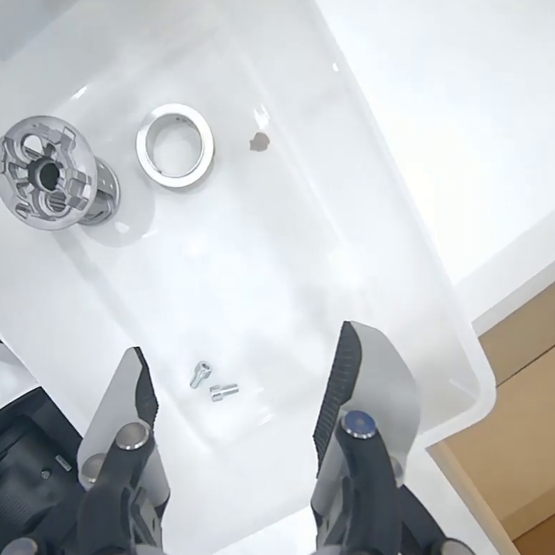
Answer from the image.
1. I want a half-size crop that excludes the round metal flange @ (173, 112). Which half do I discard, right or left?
Left.
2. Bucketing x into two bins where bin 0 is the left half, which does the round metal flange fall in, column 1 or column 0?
Column 0.
